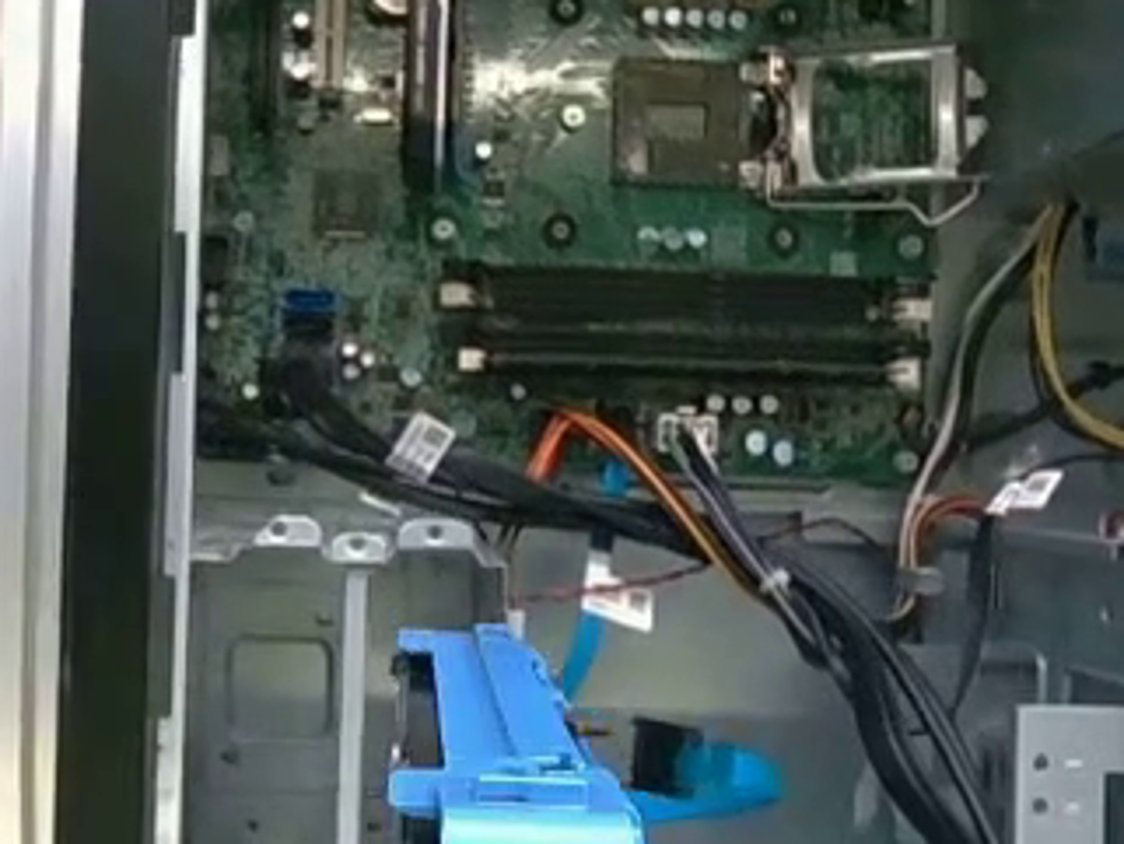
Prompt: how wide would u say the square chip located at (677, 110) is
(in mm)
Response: around 44mm

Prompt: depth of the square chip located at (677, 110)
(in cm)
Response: around 46.3cm

